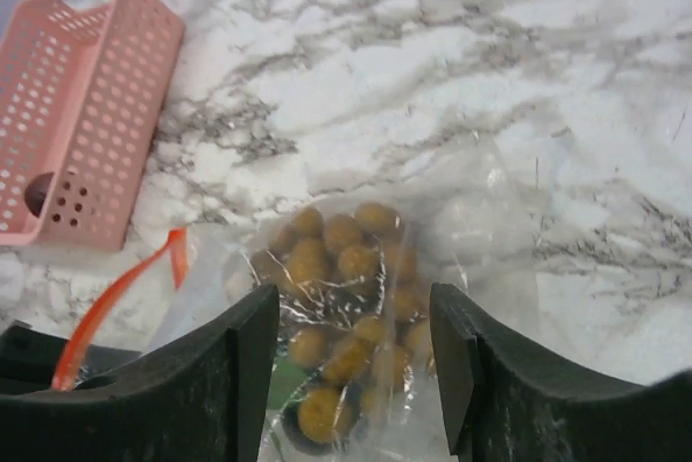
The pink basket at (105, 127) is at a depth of 42.9 centimeters.
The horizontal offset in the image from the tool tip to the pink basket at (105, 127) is 24.3 centimeters to the left.
